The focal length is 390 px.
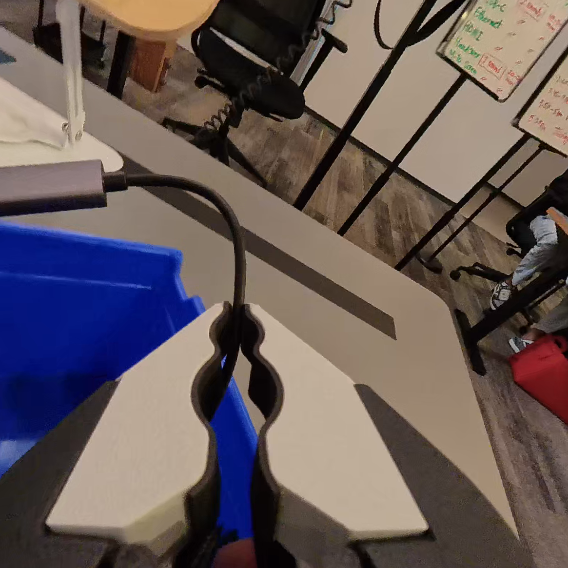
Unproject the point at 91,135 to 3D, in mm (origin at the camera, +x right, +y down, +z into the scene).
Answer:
(-231, -169, 472)

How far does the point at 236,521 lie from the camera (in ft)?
0.478

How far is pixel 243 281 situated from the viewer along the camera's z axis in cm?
14.6

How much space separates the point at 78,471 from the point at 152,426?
0.016 m

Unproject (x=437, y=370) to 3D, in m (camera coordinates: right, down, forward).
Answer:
(0.182, 0.112, 0.496)

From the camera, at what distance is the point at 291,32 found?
206.0 cm

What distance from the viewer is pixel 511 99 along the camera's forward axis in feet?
13.733

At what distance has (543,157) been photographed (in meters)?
5.344

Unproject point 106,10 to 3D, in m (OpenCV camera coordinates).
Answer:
(-0.123, -0.179, 0.284)

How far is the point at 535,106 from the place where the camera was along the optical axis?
1.397 metres

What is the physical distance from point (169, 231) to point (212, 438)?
1.193ft

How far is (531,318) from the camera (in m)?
3.250

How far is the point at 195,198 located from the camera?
0.493 m

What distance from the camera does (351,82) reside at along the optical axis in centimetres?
424.2
